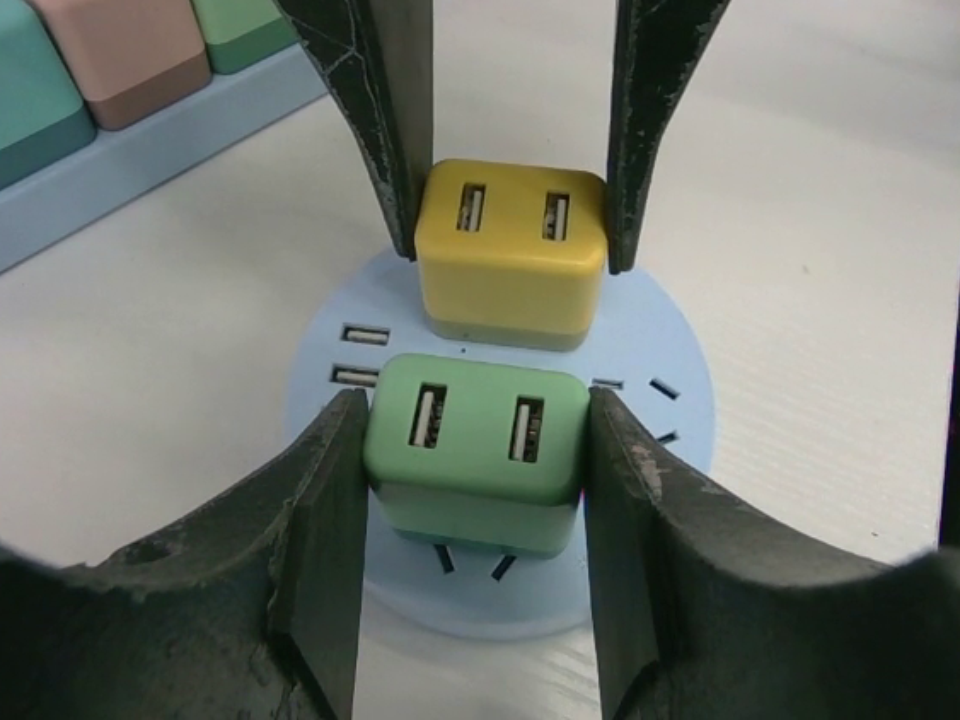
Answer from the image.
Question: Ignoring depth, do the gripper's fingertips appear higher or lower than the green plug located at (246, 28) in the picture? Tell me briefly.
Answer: The gripper's fingertips are lower in the picture.

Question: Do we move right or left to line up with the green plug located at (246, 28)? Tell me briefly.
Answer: Left for the green plug located at (246, 28).

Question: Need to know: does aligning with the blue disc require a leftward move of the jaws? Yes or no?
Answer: No

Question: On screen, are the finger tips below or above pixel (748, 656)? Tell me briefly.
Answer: In the photo, the finger tips are above pixel (748, 656).

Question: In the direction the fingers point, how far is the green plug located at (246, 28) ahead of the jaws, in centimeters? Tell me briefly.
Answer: Roughly 14.5 cm.

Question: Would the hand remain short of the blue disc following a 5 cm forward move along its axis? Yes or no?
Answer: No

